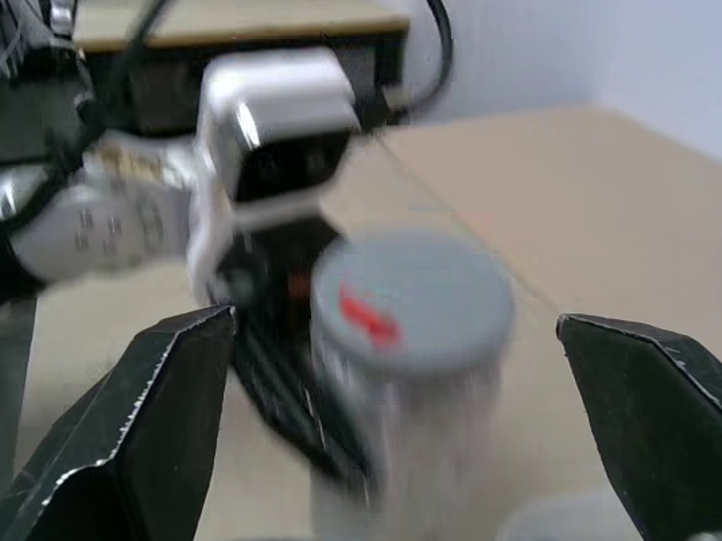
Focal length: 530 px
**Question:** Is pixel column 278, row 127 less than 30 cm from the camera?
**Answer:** Yes.

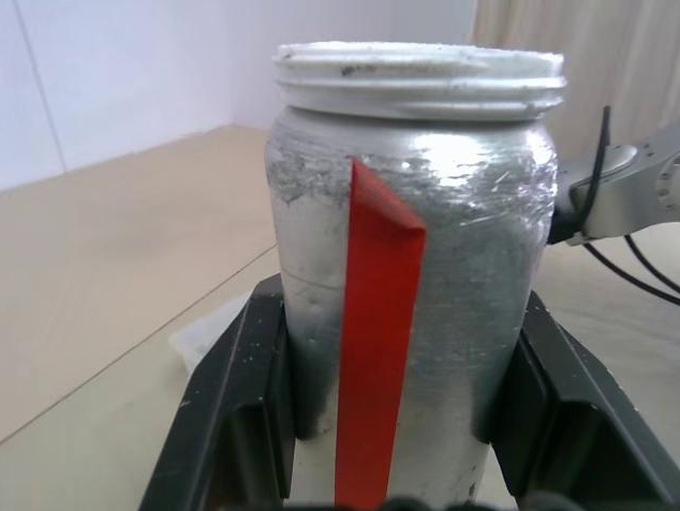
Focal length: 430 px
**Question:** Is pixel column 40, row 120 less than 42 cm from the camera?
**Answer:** No.

